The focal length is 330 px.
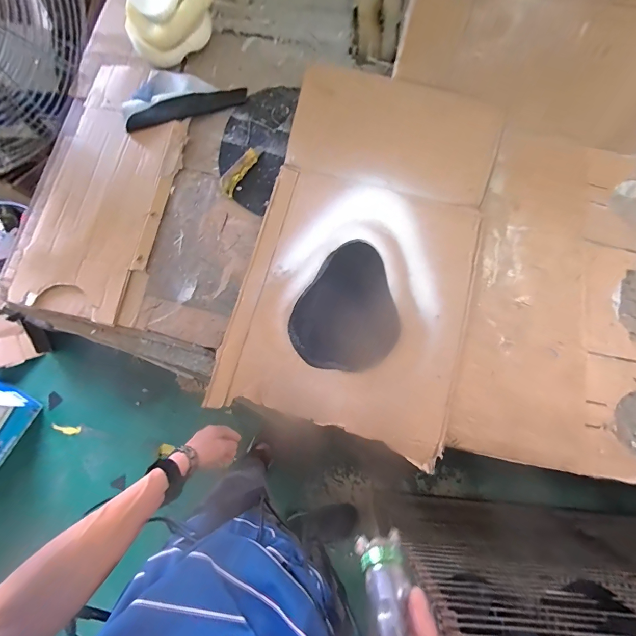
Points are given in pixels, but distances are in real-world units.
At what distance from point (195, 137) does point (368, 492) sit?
1.330 metres

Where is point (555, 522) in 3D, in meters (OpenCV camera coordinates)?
(0.812, 0.699, 1.137)

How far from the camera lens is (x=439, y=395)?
26.50 inches

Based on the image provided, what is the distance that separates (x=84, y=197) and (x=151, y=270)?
0.784ft

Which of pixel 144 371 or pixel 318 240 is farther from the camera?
pixel 144 371

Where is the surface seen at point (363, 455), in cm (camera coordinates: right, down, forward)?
(18.4, 56.1, 135.7)

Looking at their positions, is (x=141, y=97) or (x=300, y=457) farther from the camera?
(x=300, y=457)

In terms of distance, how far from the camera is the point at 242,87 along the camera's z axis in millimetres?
828

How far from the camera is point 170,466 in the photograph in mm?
528

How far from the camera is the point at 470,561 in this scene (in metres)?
0.723

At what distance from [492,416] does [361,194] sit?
549mm

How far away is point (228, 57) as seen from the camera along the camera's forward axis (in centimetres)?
83.8

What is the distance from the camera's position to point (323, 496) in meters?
1.285

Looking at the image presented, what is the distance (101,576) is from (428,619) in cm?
37.1

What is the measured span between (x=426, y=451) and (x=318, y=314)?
0.344 m

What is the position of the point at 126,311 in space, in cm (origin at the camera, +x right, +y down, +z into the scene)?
(-40.8, -1.4, 71.1)

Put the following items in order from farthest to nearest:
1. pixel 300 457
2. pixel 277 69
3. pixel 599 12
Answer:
pixel 300 457
pixel 277 69
pixel 599 12

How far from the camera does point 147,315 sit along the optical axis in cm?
72.0

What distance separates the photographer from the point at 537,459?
63.7cm

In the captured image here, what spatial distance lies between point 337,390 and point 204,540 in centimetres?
37.1

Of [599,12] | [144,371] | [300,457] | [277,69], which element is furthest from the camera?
[144,371]

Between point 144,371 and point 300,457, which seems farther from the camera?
point 144,371

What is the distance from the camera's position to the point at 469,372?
2.209 ft
